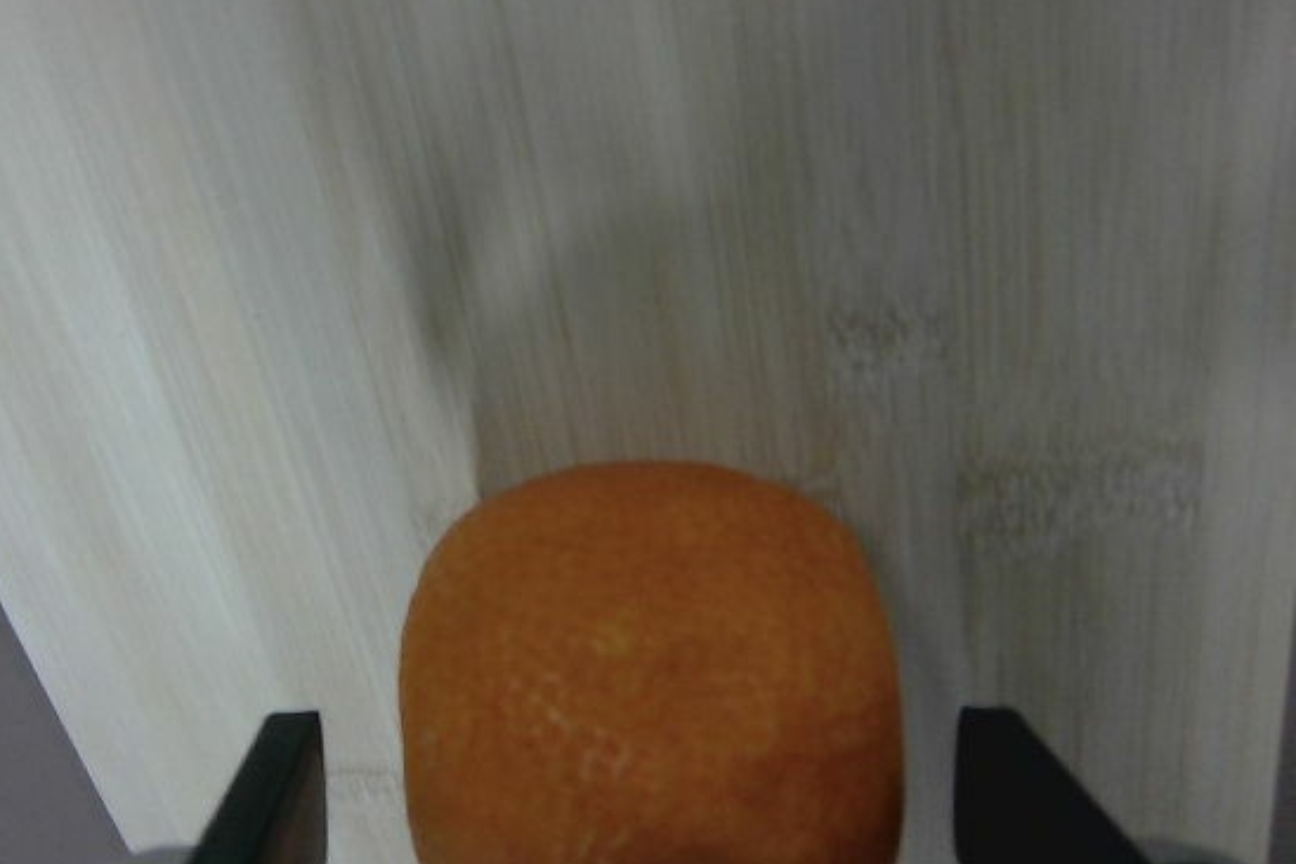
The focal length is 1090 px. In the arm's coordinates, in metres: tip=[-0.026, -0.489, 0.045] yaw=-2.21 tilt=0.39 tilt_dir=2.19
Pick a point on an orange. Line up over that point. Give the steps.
Orange: pixel (648, 666)
Spot straight below the gripper: (640, 613)
Gap right in the image ≈ 0.002 m
Gap up in the image ≈ 0.028 m (measured in the arm's xy plane; from this camera angle, the point appears below the landing spot)
Image right, in the arm's axes = (cos(yaw), sin(yaw)) = (cos(-2.21), sin(-2.21)) = (-0.597, -0.803)
Image up, in the arm's axes = (-sin(yaw), cos(yaw)) = (0.803, -0.597)
Move = gap right * image right + gap up * image up = 0.002 * (-0.597, -0.803) + 0.028 * (0.803, -0.597) = (0.021, -0.018) m
Target = tip + move = (-0.026, -0.489) + (0.021, -0.018) = (-0.005, -0.507) m
Length of the move = sqrt(0.021^2 + (-0.018)^2) = 0.028 m
Already lined up (within 0.02 m)? 0.028 >= 0.02, so no
